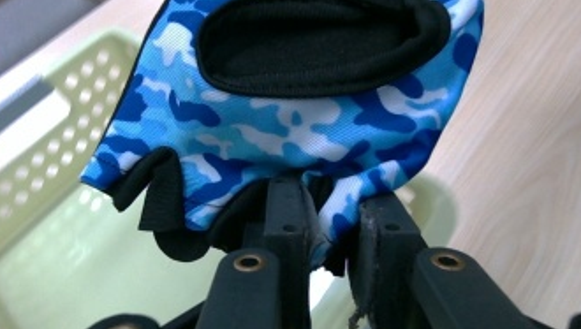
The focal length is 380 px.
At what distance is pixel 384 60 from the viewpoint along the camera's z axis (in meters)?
0.081

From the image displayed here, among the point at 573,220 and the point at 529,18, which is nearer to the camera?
the point at 573,220

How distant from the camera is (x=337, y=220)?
8.7 cm

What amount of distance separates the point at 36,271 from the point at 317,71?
0.294 meters

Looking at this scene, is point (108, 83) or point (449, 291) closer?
point (449, 291)

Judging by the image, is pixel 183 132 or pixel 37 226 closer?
pixel 183 132

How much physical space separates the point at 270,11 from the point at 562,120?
259 mm

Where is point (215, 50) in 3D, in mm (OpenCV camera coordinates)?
(-17, -26, 88)

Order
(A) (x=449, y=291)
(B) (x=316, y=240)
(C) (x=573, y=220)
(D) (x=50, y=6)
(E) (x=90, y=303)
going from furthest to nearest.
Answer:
(D) (x=50, y=6)
(E) (x=90, y=303)
(C) (x=573, y=220)
(B) (x=316, y=240)
(A) (x=449, y=291)

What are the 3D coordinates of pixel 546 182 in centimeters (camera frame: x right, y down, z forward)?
(16.2, 1.1, 23.9)

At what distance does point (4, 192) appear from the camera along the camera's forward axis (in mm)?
286

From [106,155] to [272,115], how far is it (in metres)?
0.042

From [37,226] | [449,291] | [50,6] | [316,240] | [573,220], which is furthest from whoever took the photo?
[50,6]

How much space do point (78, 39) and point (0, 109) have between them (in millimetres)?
220

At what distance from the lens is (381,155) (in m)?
0.090

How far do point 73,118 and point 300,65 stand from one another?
0.925 feet

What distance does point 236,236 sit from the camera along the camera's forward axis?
98 mm

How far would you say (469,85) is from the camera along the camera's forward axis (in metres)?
0.295

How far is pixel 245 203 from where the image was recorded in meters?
0.096

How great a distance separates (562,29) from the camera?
1.005ft

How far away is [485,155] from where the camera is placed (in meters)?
0.259

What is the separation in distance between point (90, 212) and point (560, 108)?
0.359 meters

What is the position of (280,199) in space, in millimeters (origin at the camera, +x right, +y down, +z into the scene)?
(-2, 8, 84)
